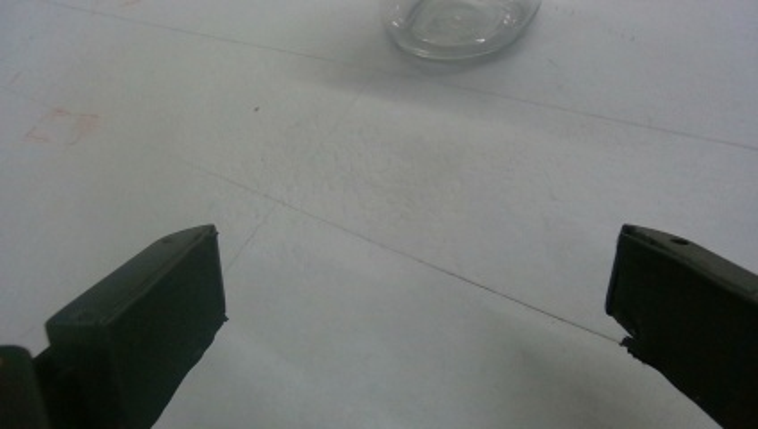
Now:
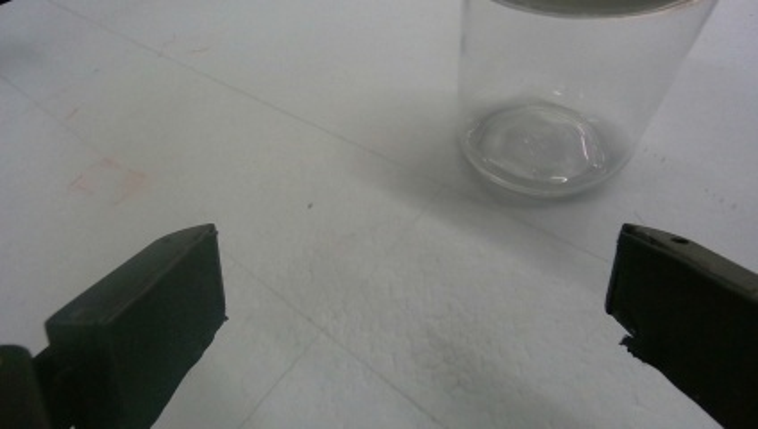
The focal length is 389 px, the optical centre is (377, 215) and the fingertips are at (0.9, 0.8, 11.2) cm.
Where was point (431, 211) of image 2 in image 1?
[367, 92]
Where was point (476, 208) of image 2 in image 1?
[408, 81]
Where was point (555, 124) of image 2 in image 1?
[474, 4]
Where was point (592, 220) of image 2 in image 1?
[511, 71]
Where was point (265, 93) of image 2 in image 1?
[202, 27]
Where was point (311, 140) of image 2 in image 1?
[251, 57]
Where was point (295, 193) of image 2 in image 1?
[242, 102]
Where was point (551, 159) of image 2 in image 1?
[471, 27]
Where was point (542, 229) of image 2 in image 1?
[470, 88]
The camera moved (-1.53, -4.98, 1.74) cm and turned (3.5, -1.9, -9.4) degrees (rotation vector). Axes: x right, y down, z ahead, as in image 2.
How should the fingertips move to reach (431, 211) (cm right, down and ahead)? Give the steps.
Match in image 1: (367, 92)
Lens distortion: small
With the camera's turn undone = (367, 92) rotated by (-3.5, 1.9, 9.4) degrees = (398, 119)
Parallax in y = 119 − 211 = -92 px
Pixels from centre = 119 − 215 = -96 px
Depth = (focal length × move down − pixels from centre × move ahead) / parallax = (389 × (-4.98) − (-96) × 1.74) / (-92) = (-1937.22 − (-167.04)) / (-92) = -1770.18 / (-92) = 19.2 cm
Right of the camera = (x − centre x) × depth / focal length = (431 − 377) × 19.2 / 389 = 2.7 cm
Down from the camera = (y − centre y) × depth / focal length = (211 − 215) × 19.2 / 389 = -0.2 cm
From the fingertips = (right, down, depth) − fingertips = (2.7, -0.2, 19.2) − (0.9, 0.8, 11.2) = (1.8, -1.0, 8.0) cm
Is that point where the fingertips would close? no
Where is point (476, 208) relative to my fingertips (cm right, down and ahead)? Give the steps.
Match in image 1: (408, 81)
Lens distortion: small
With the camera's turn undone = (408, 81) rotated by (-3.5, 1.9, 9.4) degrees = (440, 114)
Parallax in y = 114 − 208 = -94 px
Pixels from centre = 114 − 215 = -101 px
Depth = (focal length × move down − pixels from centre × move ahead) / parallax = (389 × (-4.98) − (-101) × 1.74) / (-94) = (-1937.22 − (-175.74)) / (-94) = -1761.48 / (-94) = 18.7 cm
Right of the camera = (x − centre x) × depth / focal length = (476 − 377) × 18.7 / 389 = 4.8 cm
Down from the camera = (y − centre y) × depth / focal length = (208 − 215) × 18.7 / 389 = -0.3 cm
From the fingertips = (right, down, depth) − fingertips = (4.8, -0.3, 18.7) − (0.9, 0.8, 11.2) = (3.9, -1.1, 7.5) cm
Is that point where the fingertips would close? no
